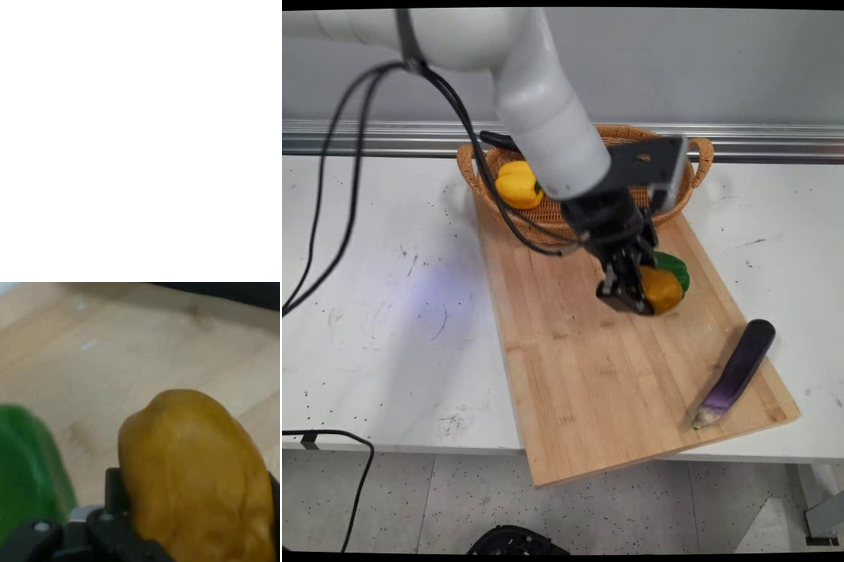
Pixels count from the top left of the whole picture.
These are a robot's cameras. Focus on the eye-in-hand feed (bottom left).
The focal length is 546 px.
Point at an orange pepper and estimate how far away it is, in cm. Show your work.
Location: (197, 481)
Edges: (128, 494), (269, 480)
Span in the image = √((269 - 128)² + (494 - 480)²) = 142 px
Physical span ≈ 3.9 cm
Depth = focal length × physical span / span in the image = 546 × 3.9 / 142 = 15.0 cm
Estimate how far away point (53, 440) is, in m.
0.30
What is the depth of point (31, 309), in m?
0.33
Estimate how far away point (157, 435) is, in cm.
15.5
